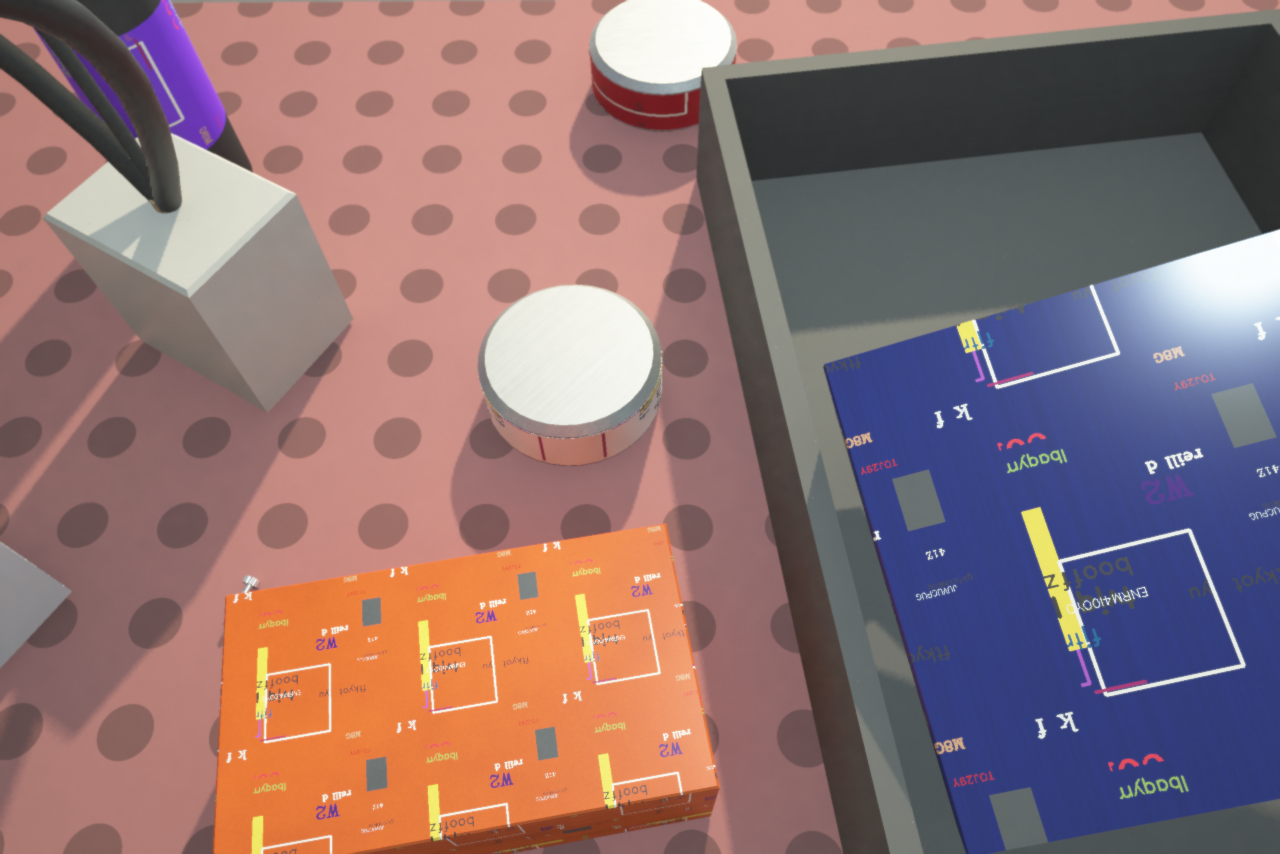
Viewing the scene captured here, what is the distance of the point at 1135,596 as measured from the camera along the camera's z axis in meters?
0.293

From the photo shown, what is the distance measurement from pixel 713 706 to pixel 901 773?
0.101 metres

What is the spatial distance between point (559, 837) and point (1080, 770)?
179mm

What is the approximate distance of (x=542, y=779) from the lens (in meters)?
0.318

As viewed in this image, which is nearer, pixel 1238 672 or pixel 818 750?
pixel 1238 672

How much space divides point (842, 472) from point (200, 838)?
0.305m

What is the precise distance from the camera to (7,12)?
226 millimetres

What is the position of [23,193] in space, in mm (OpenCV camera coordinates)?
(-349, -132, 542)

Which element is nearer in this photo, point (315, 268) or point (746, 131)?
point (315, 268)

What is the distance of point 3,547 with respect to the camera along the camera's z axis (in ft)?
1.232

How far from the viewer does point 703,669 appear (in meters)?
0.399

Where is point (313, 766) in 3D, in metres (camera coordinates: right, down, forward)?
(-0.109, 0.114, 0.321)

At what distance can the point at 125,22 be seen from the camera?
1.411 feet

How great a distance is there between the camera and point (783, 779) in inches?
14.83

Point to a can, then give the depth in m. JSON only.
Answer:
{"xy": [571, 374], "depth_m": 0.432}

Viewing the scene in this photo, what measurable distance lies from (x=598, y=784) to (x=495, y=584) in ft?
0.264

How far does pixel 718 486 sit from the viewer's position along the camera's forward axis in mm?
442

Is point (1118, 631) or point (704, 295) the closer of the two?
point (1118, 631)
